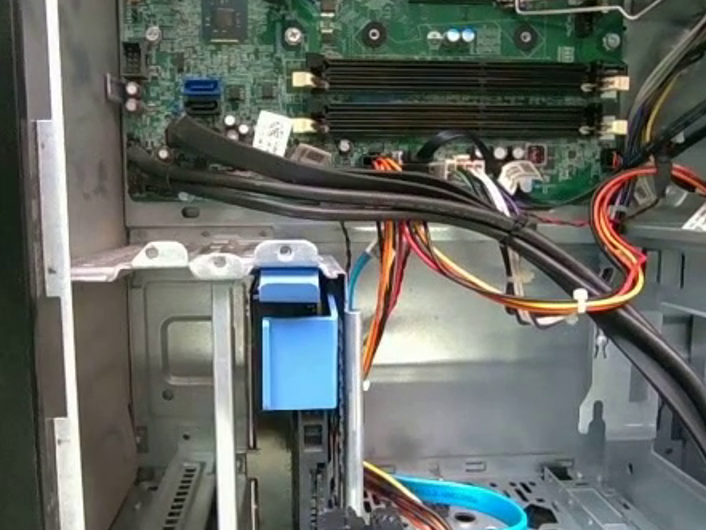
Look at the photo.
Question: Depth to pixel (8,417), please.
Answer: 15.3 centimeters.

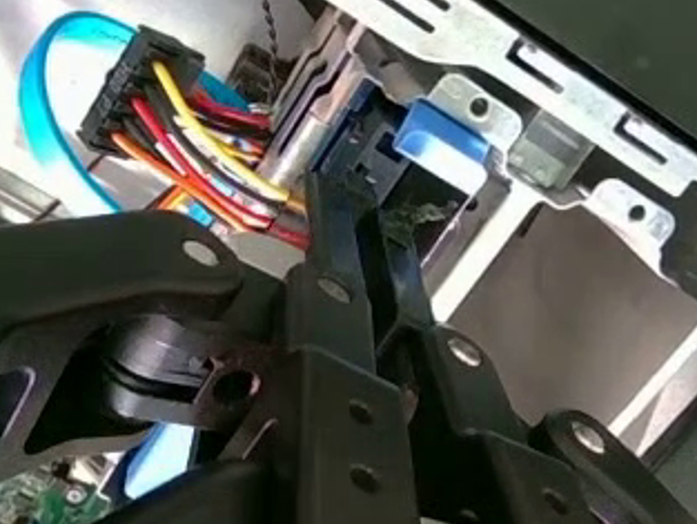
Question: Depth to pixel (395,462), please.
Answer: 8.8 centimeters.

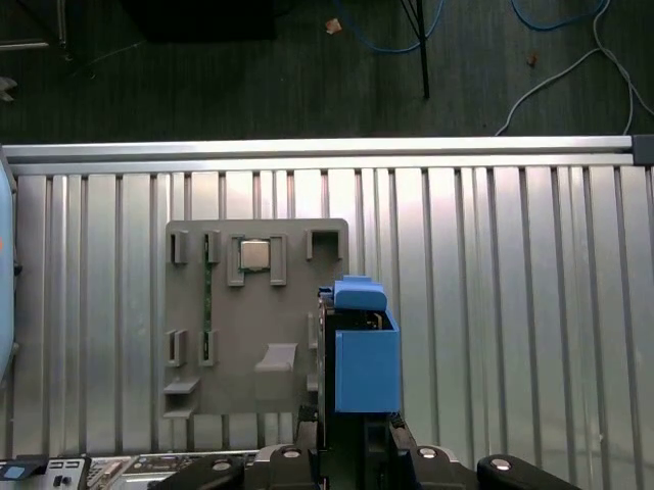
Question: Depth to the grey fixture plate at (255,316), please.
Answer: 45.0 centimeters.

